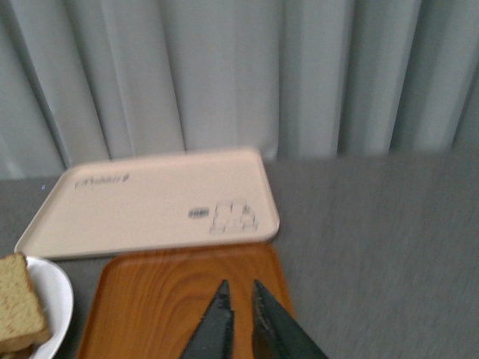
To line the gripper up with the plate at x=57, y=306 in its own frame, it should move 16.7cm left and 20.4cm down.
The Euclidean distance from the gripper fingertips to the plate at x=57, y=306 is 32.6cm.
